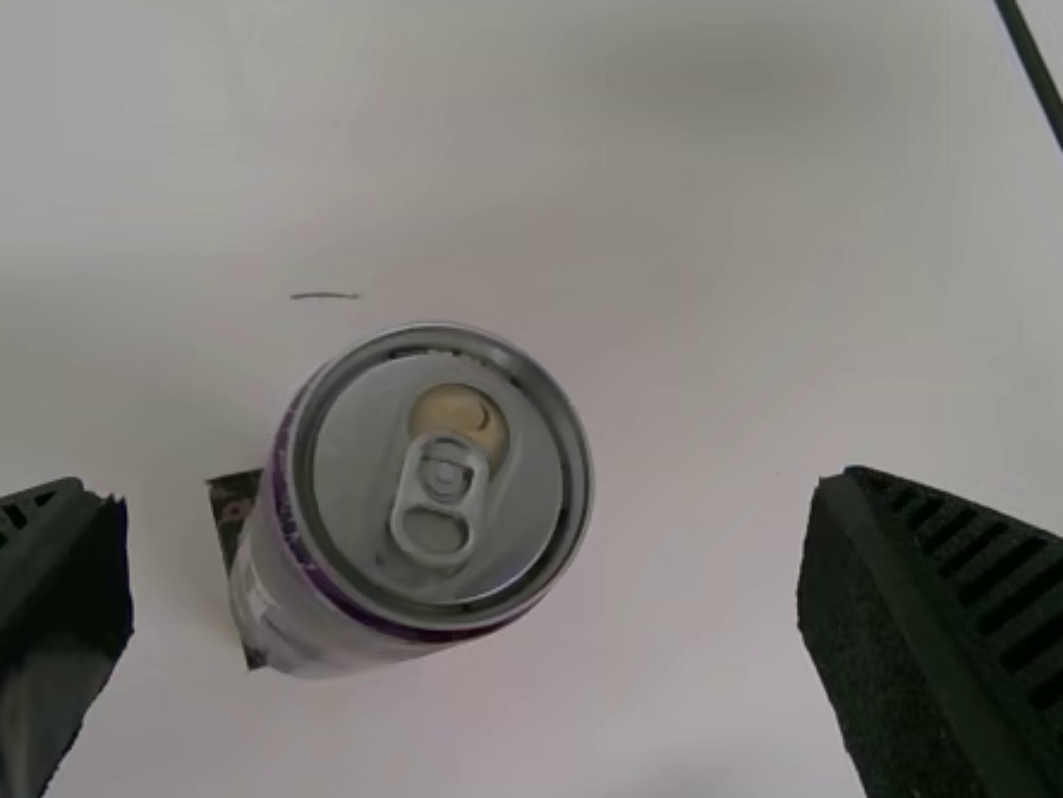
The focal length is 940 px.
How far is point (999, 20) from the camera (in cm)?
50.0
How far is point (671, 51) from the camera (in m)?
0.412
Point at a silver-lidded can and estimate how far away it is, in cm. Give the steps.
Position in the image: (424, 492)
Edge pixels: (352, 348), (447, 645)
Size in the image = sqrt((447 - 352)^2 + (645 - 348)^2) = 312 px
Real size ≈ 5.3 cm
Distance = focal length * real size / size in the image = 940 * 5.3 / 312 = 16.0 cm
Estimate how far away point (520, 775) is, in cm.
30.0
